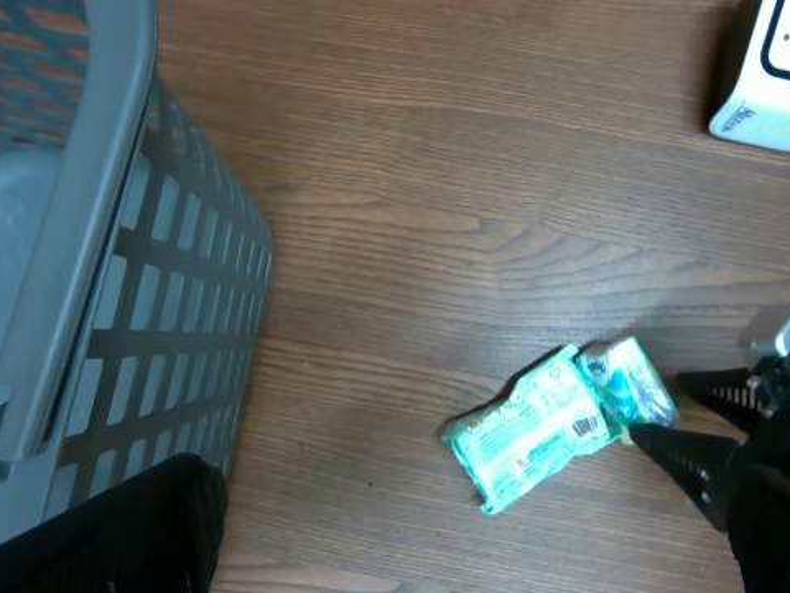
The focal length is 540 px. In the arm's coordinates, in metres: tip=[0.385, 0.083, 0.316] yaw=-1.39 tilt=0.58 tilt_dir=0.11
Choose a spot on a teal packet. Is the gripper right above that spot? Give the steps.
Teal packet: pixel (514, 442)
Where the gripper would land: (450, 390)
Offset right in the picture ≈ 0.045 m
Offset up in the picture ≈ -0.035 m
Picture right, in the arm's axes = (cos(yaw), sin(yaw)) = (cos(-1.39), sin(-1.39)) = (0.180, -0.984)
Picture up, in the arm's axes = (-sin(yaw), cos(yaw)) = (0.984, 0.180)
Move = offset right * picture right + offset up * picture up = 0.045 * (0.180, -0.984) + (-0.035) * (0.984, 0.180) = (-0.026, -0.051) m
New position = tip + move = (0.385, 0.083) + (-0.026, -0.051) = (0.359, 0.032) m
Length of the move = sqrt((-0.026)^2 + (-0.051)^2) = 0.057 m
Lined up (within 0.02 m)? 0.057 >= 0.02, so no
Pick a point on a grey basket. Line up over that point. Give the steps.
Grey basket: pixel (109, 238)
Where the gripper would land: (450, 390)
Offset right in the picture ≈ -0.101 m
Offset up in the picture ≈ 0.055 m
Picture right, in the arm's axes = (cos(yaw), sin(yaw)) = (cos(-1.39), sin(-1.39)) = (0.180, -0.984)
Picture up, in the arm's axes = (-sin(yaw), cos(yaw)) = (0.984, 0.180)
Move = offset right * picture right + offset up * picture up = -0.101 * (0.180, -0.984) + 0.055 * (0.984, 0.180) = (0.036, 0.109) m
New position = tip + move = (0.385, 0.083) + (0.036, 0.109) = (0.421, 0.192) m
Length of the move = sqrt(0.036^2 + 0.109^2) = 0.115 m
Lined up to begin with (within 0.02 m)? 0.115 >= 0.02, so no
